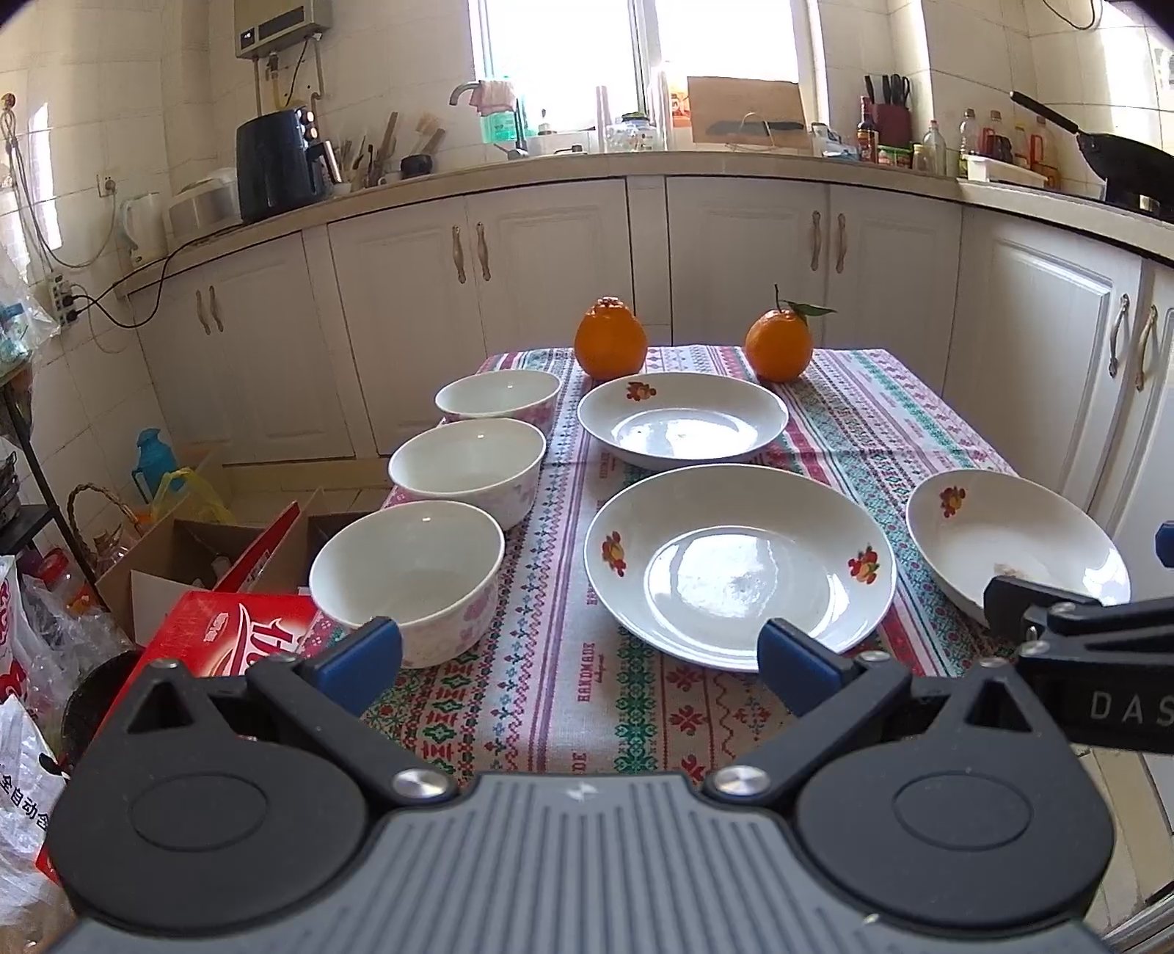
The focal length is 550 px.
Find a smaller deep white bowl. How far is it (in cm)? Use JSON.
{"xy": [486, 465], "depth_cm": 41.4}
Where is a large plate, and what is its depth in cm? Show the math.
Position in the image: (670, 419)
Endpoints: (586, 430), (785, 406)
Size in the image = sqrt((785 - 586)^2 + (430 - 406)^2) = 200 px
Physical size ≈ 17.8 cm
Distance = focal length * physical size / size in the image = 550 * 17.8 / 200 = 49.0 cm
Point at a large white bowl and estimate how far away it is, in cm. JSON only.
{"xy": [695, 555], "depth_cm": 33.7}
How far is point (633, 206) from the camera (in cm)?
109.6
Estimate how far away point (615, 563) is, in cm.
31.8
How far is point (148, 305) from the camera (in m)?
1.242
